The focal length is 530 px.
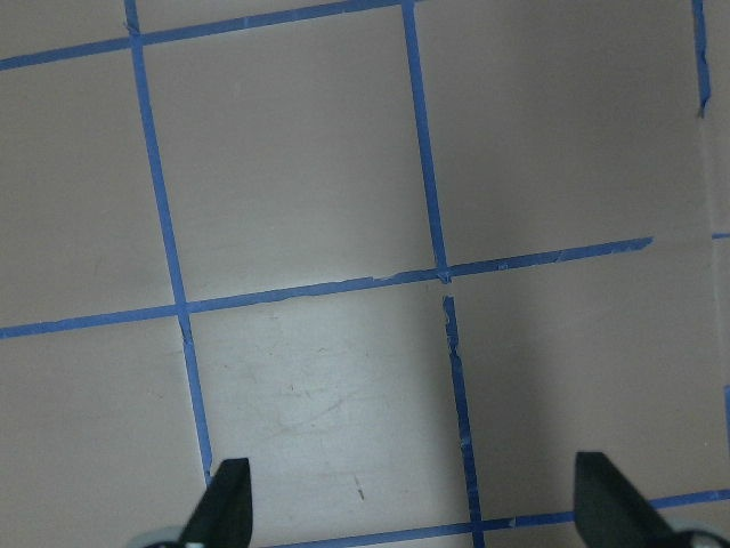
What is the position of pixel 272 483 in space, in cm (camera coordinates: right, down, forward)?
(-9.0, 19.5, 49.7)

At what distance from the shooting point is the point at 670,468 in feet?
1.591

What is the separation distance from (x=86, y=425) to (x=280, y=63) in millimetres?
379

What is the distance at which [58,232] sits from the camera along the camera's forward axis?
1.584 ft

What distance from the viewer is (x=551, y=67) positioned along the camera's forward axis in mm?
458

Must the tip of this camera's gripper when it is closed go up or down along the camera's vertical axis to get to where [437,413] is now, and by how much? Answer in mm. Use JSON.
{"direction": "down", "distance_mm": 69}

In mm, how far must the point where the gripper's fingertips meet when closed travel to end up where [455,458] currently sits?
355

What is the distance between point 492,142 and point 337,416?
0.933 feet

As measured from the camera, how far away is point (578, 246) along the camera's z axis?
0.471m

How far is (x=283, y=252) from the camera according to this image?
47.9 cm

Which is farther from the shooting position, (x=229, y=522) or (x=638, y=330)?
(x=638, y=330)

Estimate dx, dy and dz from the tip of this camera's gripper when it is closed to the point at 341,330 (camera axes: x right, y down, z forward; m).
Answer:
(-0.037, -0.008, 0.323)

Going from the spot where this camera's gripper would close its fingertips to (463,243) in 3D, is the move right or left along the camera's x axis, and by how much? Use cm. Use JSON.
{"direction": "right", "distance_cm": 7.3}

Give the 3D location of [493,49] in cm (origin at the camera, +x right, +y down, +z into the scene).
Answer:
(10.8, -19.6, 45.8)

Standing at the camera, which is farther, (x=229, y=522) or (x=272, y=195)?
(x=272, y=195)

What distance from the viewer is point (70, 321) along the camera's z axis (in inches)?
19.28

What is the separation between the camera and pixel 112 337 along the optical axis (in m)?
0.490

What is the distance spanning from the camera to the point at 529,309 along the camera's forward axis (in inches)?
18.77

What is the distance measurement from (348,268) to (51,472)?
13.54 inches

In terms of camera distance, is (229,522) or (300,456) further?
(300,456)

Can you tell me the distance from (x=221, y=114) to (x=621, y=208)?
36.3 cm

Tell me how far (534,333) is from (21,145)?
495mm

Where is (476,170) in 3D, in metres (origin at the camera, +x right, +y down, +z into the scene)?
(0.095, -0.093, 0.468)

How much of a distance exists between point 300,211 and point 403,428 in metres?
0.220

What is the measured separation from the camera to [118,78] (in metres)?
0.470
